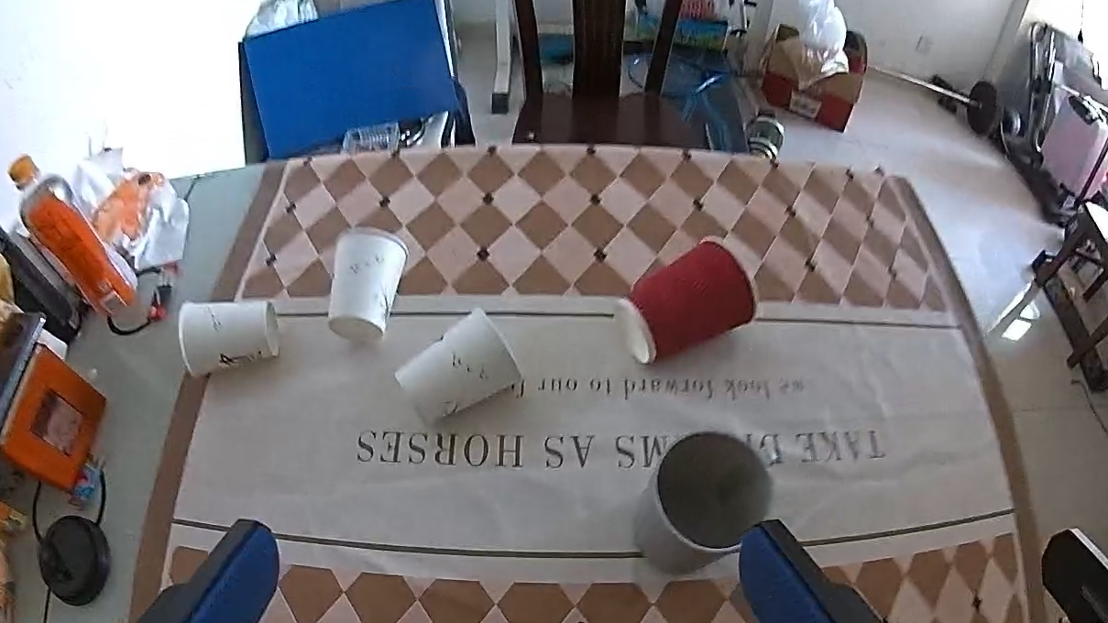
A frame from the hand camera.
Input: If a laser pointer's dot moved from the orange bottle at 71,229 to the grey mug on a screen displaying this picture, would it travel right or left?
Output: right
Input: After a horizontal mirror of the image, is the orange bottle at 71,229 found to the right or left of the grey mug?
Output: right
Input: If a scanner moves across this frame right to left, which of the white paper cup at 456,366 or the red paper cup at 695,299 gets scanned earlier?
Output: the red paper cup
